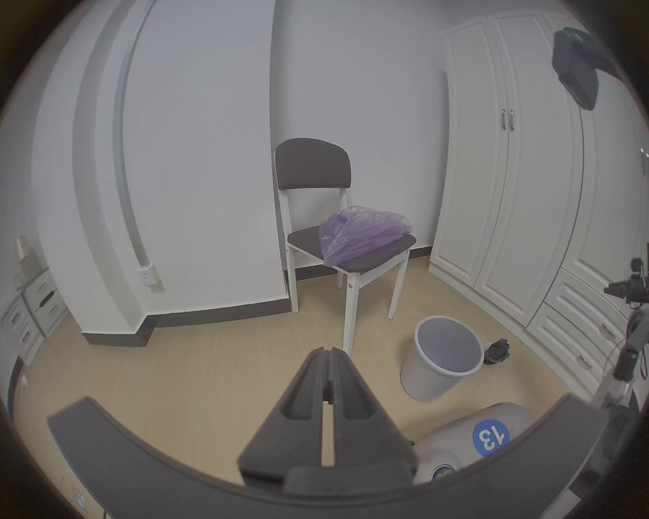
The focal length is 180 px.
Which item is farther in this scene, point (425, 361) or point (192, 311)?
point (192, 311)

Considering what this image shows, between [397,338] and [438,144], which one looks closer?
[397,338]

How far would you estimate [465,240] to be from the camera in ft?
2.920

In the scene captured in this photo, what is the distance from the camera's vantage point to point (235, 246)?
2.240ft

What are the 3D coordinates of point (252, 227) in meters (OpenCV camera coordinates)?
(-0.286, -0.131, 0.672)

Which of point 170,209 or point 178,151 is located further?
point 170,209

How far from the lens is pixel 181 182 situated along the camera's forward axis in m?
0.510

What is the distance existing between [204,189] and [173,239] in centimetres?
25.0

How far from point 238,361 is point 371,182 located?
3.897ft

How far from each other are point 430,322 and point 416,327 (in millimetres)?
75

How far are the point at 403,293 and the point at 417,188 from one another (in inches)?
30.40

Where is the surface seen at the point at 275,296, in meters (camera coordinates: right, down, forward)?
(-0.237, 0.179, 0.835)

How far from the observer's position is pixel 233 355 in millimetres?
637

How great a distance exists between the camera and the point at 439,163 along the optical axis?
3.588 feet

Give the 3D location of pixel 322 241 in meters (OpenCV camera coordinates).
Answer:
(-0.002, -0.054, 0.505)

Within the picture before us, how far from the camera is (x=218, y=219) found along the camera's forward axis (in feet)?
2.016

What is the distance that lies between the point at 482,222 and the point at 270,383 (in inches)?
50.72

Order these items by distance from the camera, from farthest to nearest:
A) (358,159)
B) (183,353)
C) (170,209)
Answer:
1. (358,159)
2. (183,353)
3. (170,209)

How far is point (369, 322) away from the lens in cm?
81.7

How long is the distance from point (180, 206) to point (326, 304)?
0.833 metres

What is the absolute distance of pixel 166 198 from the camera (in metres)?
0.511

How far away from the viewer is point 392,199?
3.681 feet

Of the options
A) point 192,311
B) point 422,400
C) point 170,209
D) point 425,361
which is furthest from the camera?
point 192,311
